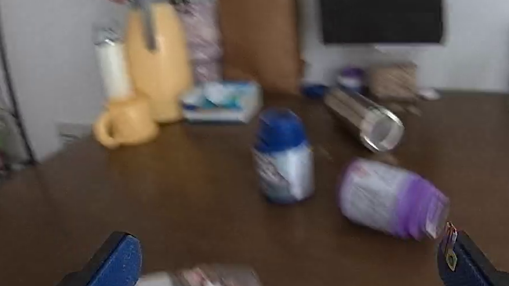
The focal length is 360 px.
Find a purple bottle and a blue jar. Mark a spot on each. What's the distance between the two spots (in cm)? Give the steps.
Purple bottle: pixel (386, 198), depth: about 31.4 cm
Blue jar: pixel (283, 156), depth: about 38.8 cm
Difference across the image: about 10.1 cm
Depth difference = 38.8 - 31.4 = 7.4 cm
Distance = sqrt(difference across the image^2 + depth difference^2) = sqrt(10.1^2 + 7.4^2) = 12.5 cm
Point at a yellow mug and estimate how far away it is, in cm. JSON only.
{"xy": [126, 123], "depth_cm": 61.4}
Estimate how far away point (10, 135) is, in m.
1.536
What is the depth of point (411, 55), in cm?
76.2
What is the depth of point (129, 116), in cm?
61.2
